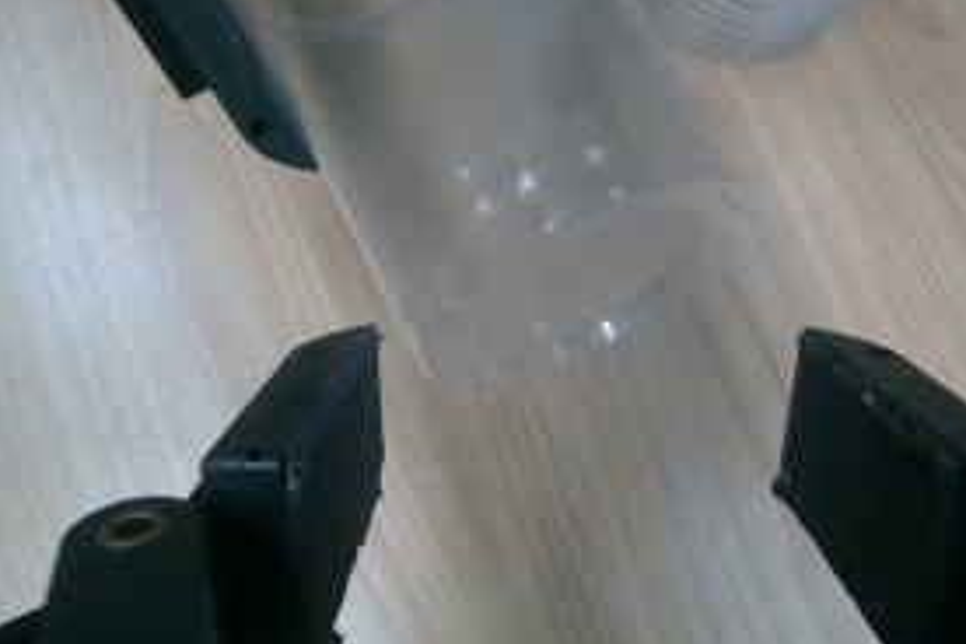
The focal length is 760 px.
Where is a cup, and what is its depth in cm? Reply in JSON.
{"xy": [491, 103], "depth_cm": 9.9}
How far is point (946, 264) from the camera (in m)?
0.223
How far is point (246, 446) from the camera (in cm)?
7.1
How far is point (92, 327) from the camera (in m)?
0.190
